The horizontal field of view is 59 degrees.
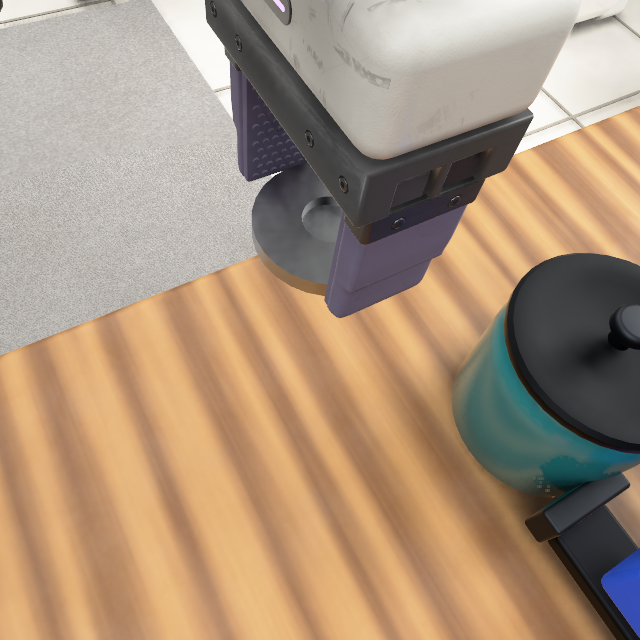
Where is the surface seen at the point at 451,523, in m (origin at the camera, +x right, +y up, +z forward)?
(0.097, -0.151, 0.419)

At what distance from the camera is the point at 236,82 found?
198 millimetres

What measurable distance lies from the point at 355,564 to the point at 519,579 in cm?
11.8

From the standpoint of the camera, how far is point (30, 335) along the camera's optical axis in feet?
4.414

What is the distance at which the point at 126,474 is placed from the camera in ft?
1.363

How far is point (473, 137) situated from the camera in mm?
141

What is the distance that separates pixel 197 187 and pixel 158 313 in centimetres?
121.8

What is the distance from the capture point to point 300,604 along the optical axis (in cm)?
38.3

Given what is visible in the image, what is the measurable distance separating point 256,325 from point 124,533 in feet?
0.624

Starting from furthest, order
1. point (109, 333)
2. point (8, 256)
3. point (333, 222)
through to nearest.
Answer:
point (8, 256) > point (109, 333) > point (333, 222)

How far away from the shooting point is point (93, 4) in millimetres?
2030

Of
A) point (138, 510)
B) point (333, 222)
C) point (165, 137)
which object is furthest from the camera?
point (165, 137)

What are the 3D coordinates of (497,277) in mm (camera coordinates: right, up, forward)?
(169, 40, 538)

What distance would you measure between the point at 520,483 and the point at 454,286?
0.188 m

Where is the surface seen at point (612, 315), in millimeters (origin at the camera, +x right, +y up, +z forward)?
(183, 3, 354)

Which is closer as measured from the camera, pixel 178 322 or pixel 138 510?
pixel 138 510

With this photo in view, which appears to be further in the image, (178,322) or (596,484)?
(178,322)

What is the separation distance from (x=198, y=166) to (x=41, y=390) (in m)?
1.332

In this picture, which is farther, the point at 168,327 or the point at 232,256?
the point at 232,256

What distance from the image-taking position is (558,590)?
0.403 m

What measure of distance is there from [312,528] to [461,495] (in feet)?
0.382

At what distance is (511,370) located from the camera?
36.7cm

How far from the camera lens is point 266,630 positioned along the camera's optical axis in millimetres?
374
